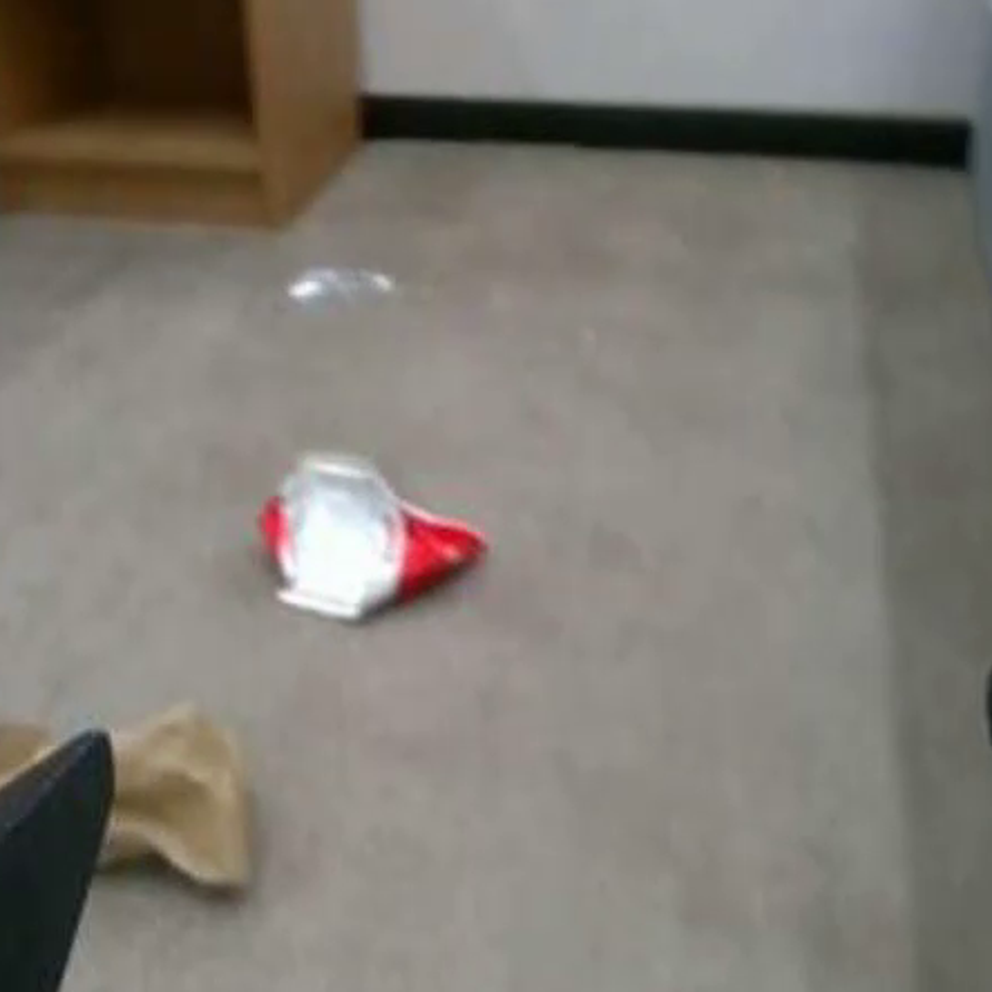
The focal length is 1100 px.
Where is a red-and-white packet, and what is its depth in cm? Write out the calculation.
Location: (365, 544)
Opposite edges: (270, 496), (422, 594)
Size in the image = √((422 - 270)² + (594 - 496)²) = 181 px
Real size ≈ 12.5 cm
Depth = focal length · real size / size in the image = 1100 · 12.5 / 181 = 76.0 cm
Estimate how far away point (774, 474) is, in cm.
87.5
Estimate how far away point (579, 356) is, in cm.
104.0
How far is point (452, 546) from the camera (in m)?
0.78
